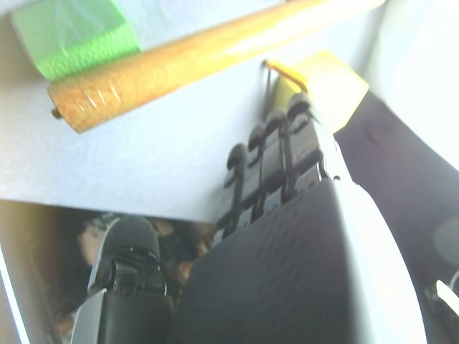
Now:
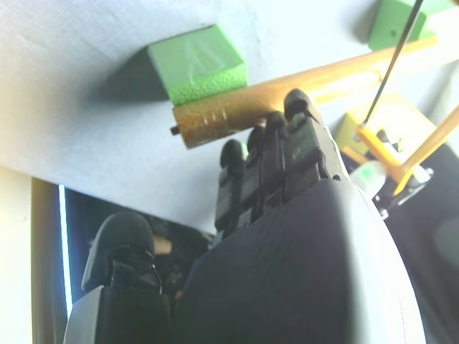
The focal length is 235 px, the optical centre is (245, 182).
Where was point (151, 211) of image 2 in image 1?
[85, 204]
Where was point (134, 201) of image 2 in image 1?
[59, 197]
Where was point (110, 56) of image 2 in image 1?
out of view
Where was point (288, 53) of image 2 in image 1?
[198, 11]
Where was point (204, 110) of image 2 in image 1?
[85, 86]
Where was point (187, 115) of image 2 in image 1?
[65, 93]
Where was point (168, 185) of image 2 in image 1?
[95, 175]
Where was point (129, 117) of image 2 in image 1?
[18, 103]
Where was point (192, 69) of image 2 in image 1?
[64, 37]
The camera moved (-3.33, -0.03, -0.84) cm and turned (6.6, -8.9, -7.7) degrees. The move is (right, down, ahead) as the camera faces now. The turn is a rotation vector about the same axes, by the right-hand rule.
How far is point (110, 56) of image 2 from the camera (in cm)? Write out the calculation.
In image 1: out of view, so can't triangulate
Depth ≈ 18.4 cm
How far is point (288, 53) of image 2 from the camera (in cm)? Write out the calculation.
In image 1: (198, 11)
Lens distortion: small
Corrected for the turn = (198, 11) rotated by (-6.6, 8.9, 7.7) degrees = (257, 49)
Disparity in x = 257 − 288 = -31 px
Pixels from centre = 257 − 245 = 12 px
Depth = (focal length × move right − pixels from centre × move ahead) / disparity = (235 × (-3.33) − 12 × (-0.84)) / (-31) = (-782.55 − (-10.08)) / (-31) = -772.47 / (-31) = 24.9 cm
